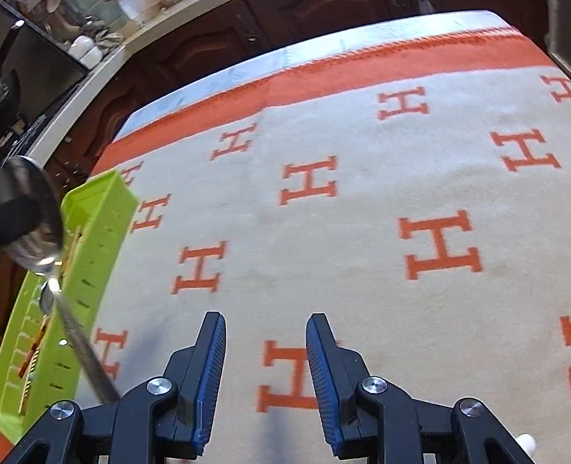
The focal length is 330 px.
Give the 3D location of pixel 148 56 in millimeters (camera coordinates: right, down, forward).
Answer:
(-364, -483, 747)

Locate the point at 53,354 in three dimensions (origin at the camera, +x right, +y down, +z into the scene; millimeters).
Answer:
(-195, 103, 212)

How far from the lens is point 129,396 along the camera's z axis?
2.66 inches

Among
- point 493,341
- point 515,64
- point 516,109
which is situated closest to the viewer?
point 493,341

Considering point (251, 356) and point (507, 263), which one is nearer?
point (507, 263)

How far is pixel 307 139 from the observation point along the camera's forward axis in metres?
0.29

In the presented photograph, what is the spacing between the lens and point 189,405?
70 millimetres

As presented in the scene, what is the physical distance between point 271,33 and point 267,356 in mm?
750

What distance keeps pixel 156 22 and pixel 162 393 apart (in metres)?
0.96

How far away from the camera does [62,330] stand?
22.6 centimetres

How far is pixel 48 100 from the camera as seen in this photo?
77.0cm

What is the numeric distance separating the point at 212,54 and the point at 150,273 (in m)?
0.69

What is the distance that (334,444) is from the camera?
6.8 centimetres

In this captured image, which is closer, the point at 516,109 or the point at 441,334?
the point at 441,334

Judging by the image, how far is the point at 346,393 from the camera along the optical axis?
0.08m

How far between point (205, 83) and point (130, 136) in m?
0.15

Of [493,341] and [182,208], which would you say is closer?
[493,341]

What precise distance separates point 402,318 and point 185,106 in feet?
1.43

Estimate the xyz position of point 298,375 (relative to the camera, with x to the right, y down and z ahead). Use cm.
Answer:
(0.8, 8.0, 17.1)

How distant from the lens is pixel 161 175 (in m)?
0.36

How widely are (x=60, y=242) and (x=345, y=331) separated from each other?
0.16 metres

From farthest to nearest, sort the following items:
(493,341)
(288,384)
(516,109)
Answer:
(516,109)
(288,384)
(493,341)

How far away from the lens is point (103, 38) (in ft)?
2.51
